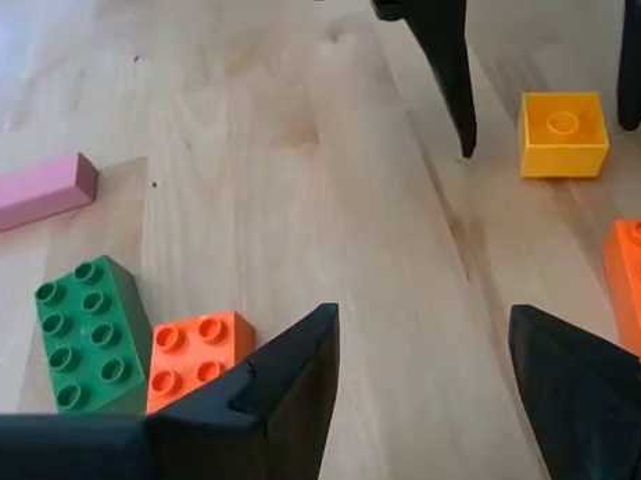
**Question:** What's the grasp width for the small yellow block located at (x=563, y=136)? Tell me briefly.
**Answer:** Around 34 millimetres across.

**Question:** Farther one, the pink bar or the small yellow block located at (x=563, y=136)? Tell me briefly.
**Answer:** I'd go with the pink bar.

